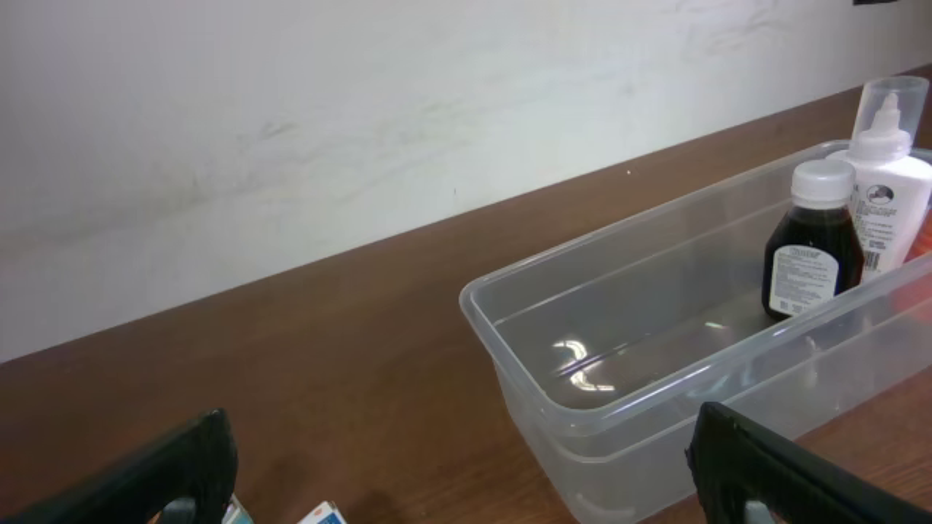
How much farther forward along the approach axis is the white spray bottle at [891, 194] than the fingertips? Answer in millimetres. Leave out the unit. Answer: 222
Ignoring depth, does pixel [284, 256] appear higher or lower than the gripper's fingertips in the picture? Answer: higher
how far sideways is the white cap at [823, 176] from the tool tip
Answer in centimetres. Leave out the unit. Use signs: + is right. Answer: 21.1
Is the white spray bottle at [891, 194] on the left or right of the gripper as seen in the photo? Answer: right
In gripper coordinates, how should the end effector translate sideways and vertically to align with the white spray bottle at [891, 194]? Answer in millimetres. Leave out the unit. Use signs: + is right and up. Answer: 275, -21
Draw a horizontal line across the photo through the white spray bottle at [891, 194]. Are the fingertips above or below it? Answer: below
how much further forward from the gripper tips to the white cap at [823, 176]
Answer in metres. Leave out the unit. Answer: 0.201
